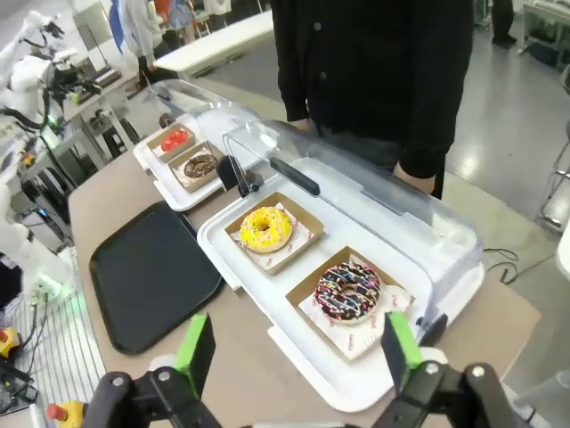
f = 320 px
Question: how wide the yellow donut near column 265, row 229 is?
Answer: roughly 92 mm

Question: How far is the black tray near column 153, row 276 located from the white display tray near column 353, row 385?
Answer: roughly 466 mm

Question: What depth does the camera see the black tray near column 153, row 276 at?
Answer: roughly 651 mm

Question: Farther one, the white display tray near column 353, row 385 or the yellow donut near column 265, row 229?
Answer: the yellow donut

